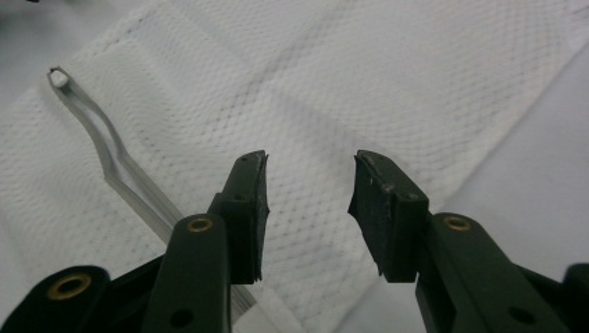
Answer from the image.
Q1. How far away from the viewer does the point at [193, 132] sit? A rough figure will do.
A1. I'd say 8 inches.

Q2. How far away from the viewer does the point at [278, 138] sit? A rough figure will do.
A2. I'd say 8 inches.

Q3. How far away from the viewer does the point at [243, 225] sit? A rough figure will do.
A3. I'd say 3 inches.

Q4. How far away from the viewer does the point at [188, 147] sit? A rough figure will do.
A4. I'd say 8 inches.

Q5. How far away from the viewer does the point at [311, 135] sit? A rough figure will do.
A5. I'd say 7 inches.

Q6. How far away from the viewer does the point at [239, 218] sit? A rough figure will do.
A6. I'd say 3 inches.

